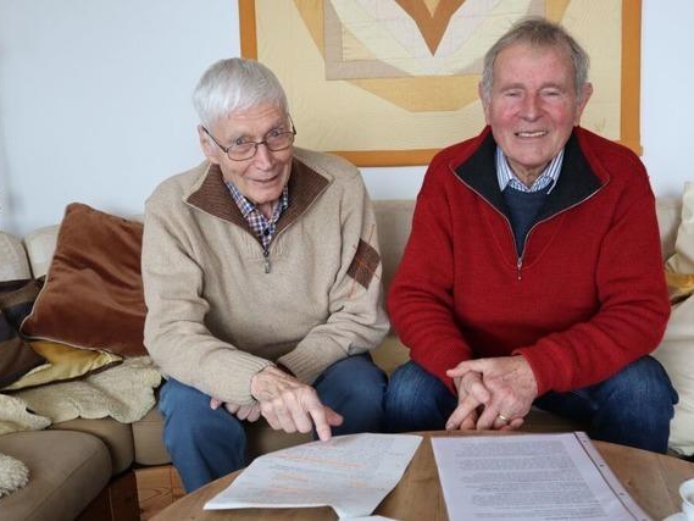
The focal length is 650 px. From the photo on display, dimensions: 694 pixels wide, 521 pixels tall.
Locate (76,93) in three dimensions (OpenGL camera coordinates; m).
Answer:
(-0.93, 0.57, -2.25)

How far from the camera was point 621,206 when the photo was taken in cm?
133

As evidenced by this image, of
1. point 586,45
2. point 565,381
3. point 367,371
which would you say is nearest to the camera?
point 565,381

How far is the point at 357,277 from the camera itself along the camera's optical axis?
1.50 m

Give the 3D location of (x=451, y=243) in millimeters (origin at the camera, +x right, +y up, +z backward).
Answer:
(228, 37, -1417)

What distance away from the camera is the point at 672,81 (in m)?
2.06

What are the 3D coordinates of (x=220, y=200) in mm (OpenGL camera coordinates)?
(-277, 130, -1434)

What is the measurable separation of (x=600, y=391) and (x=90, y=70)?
1893 mm

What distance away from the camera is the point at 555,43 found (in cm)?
127

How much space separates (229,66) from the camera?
1.36 metres

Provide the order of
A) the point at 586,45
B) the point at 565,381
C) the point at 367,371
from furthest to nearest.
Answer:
the point at 586,45 > the point at 367,371 > the point at 565,381

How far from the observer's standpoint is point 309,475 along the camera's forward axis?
903mm

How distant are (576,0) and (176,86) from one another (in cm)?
132

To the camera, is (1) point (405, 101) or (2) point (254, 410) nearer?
(2) point (254, 410)

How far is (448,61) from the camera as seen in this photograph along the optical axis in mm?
2087

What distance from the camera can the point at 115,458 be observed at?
4.88 feet

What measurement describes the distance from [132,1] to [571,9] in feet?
4.66

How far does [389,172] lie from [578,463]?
1.42 m

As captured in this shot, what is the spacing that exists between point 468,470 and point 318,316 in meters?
0.67

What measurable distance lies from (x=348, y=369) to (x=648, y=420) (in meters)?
0.60

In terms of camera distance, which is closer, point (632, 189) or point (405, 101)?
point (632, 189)

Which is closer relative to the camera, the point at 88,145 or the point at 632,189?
the point at 632,189

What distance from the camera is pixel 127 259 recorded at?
189 centimetres
